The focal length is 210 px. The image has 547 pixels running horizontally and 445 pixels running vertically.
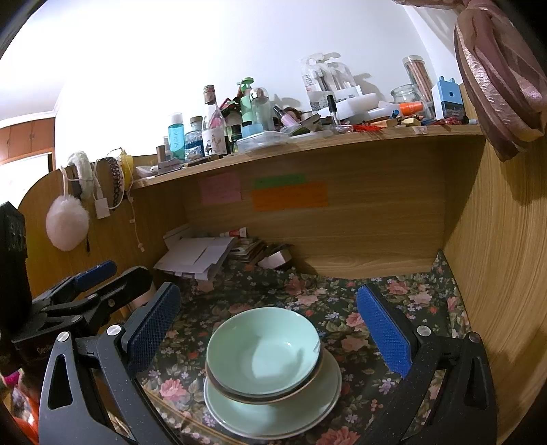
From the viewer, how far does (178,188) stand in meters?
0.664

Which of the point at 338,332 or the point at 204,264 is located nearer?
the point at 338,332

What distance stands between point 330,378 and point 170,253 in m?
0.521

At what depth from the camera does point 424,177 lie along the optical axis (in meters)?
0.391

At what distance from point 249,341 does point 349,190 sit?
15.60 inches

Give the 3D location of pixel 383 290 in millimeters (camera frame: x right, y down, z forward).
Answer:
(286, 156, 446)

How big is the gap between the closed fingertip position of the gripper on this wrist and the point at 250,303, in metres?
0.395

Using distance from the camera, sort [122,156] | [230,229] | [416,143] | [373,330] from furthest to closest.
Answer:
[230,229], [122,156], [416,143], [373,330]

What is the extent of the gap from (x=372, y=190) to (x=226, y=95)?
0.481 metres

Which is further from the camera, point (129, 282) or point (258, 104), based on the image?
point (258, 104)

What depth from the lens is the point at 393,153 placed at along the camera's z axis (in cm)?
40.9

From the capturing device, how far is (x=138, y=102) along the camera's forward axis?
0.656 meters

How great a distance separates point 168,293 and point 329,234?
48.6cm

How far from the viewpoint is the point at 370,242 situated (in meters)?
0.493

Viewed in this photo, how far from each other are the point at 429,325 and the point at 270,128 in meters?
0.503

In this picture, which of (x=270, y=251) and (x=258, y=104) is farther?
(x=270, y=251)

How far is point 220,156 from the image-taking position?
0.366 m

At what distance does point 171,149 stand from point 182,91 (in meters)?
0.281

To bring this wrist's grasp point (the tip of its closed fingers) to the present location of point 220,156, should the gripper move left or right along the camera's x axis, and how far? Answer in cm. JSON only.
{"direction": "left", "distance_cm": 8.6}

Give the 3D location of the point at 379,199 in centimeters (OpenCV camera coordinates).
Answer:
(27.3, -6.5, 45.6)

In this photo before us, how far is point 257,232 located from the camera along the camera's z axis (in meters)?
0.609

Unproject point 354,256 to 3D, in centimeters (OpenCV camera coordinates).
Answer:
(23.0, 7.8, 51.9)

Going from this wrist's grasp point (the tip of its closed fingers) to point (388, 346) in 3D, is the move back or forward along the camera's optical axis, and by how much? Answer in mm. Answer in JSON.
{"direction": "back", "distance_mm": 60}

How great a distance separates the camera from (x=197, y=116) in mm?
399

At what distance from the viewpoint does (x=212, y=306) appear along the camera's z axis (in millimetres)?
494

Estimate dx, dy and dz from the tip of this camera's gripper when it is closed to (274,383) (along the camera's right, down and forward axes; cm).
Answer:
(0.8, 16.0, 8.2)

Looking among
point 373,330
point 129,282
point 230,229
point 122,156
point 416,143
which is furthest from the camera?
point 230,229
